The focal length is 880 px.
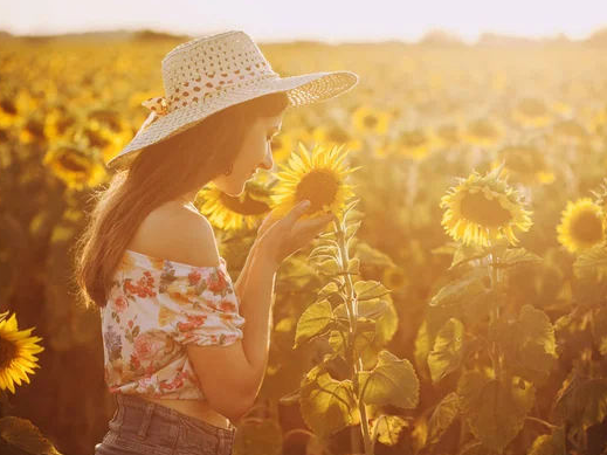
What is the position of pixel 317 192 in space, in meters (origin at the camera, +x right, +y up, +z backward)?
(0.04, 0.10, -2.54)

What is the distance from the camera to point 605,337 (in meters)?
2.90

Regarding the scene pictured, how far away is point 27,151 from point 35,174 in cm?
141

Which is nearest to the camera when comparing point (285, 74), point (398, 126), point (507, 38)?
point (398, 126)

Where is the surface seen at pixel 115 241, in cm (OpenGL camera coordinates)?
(-51, -4, -238)

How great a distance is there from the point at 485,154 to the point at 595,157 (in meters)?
2.03

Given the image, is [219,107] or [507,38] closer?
[219,107]

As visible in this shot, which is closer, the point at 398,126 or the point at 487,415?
the point at 487,415

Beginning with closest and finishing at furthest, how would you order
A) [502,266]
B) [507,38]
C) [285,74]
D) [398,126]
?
[502,266], [398,126], [285,74], [507,38]

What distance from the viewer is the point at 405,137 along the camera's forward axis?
844 centimetres

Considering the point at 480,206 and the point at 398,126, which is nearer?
the point at 480,206

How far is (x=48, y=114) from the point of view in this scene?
851cm

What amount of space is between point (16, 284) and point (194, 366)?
387 centimetres

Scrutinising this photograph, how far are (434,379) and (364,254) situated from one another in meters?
0.64

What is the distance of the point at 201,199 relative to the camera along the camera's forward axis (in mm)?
3556

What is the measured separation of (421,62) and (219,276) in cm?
4010

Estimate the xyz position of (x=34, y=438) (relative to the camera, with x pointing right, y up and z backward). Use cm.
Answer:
(-82, -65, -271)

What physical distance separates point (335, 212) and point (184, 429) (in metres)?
0.73

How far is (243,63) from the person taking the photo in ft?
8.40

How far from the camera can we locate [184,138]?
8.00 feet

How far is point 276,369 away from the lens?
11.1 ft

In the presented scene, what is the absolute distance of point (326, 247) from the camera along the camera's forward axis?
2662mm

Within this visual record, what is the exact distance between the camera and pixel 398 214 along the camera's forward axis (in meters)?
6.90
